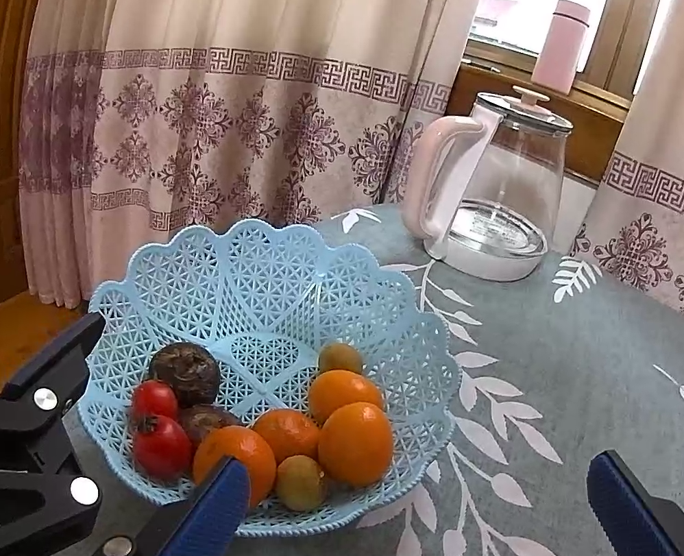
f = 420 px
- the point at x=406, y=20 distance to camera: 552 millimeters
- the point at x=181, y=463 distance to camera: 168 millimeters
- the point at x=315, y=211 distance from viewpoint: 739 millimeters
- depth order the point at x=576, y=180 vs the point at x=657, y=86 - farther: The point at x=576, y=180
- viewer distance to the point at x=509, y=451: 239 millimeters
